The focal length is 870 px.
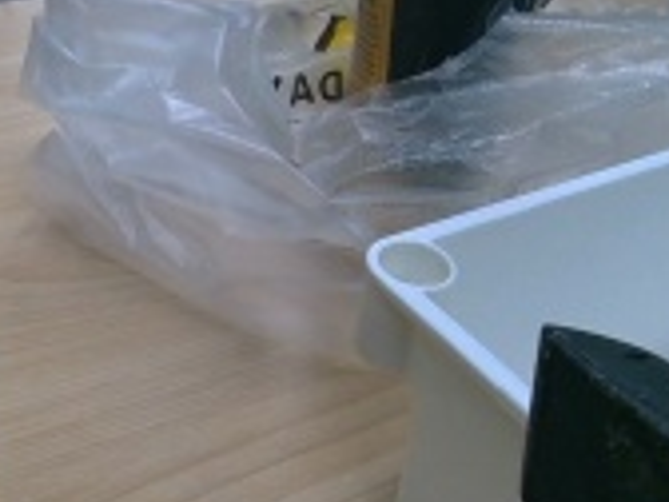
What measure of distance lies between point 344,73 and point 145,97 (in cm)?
16.8

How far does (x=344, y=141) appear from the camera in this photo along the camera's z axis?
0.739 feet

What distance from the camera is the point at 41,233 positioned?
312mm

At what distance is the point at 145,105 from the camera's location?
0.228 m

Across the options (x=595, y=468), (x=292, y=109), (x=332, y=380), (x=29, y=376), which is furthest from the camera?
(x=292, y=109)

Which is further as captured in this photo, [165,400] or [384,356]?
[165,400]

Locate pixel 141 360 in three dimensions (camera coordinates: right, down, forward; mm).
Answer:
(-61, 35, 267)

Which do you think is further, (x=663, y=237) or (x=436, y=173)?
(x=663, y=237)

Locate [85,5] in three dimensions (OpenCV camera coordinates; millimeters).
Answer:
(-74, -73, 255)

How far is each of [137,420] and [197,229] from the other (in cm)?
6.1

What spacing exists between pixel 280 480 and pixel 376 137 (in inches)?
3.80

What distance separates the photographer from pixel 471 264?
214 millimetres

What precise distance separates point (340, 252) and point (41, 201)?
0.146 meters

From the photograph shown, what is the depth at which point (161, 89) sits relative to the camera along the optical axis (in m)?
0.238

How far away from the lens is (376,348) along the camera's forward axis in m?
0.199

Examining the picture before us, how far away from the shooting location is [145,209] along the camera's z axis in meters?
0.250

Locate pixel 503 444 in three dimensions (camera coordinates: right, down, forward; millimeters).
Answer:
(32, 38, 175)

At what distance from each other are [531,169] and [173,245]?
3.89 inches

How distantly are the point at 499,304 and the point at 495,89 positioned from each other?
0.055 metres

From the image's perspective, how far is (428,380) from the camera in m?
0.190

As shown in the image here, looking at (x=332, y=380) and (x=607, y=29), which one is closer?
(x=607, y=29)

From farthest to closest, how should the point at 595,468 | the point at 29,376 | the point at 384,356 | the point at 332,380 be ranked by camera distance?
the point at 332,380 → the point at 29,376 → the point at 384,356 → the point at 595,468

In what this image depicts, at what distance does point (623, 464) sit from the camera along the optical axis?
8.9 cm
